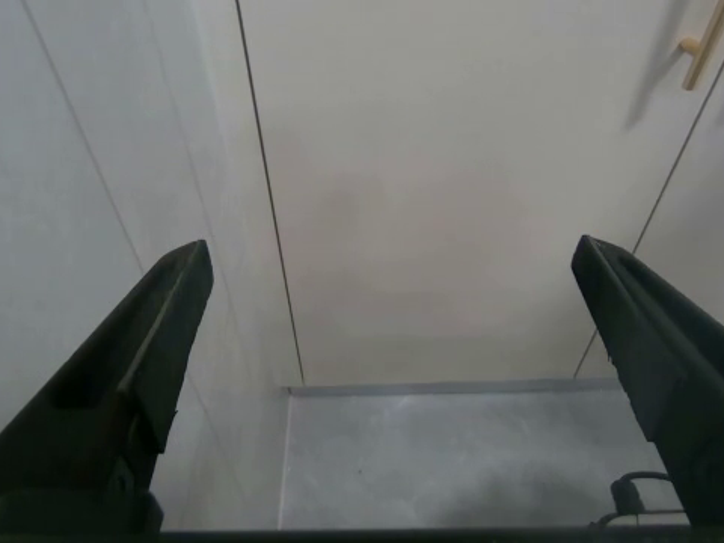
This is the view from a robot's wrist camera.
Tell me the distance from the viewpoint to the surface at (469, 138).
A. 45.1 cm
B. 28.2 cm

A

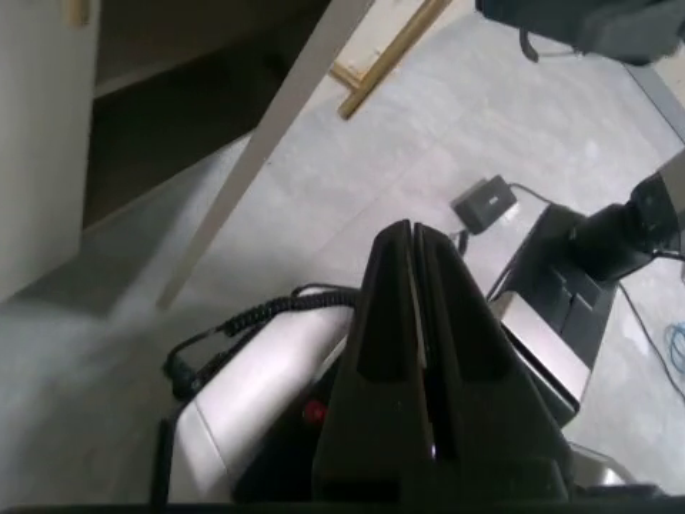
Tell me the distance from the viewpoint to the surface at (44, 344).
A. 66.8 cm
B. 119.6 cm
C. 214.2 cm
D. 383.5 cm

A

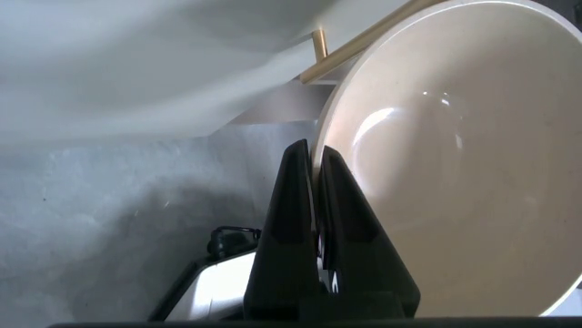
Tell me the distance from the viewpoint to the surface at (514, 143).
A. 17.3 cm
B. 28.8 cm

A

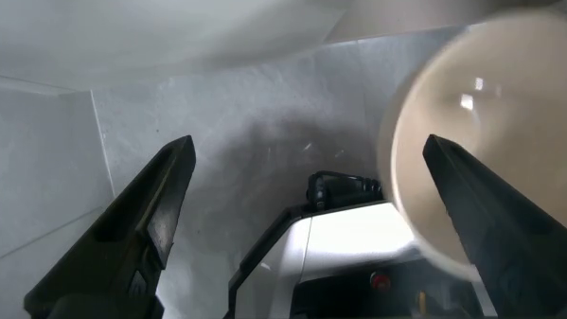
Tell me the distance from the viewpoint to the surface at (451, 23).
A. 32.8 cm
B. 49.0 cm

B

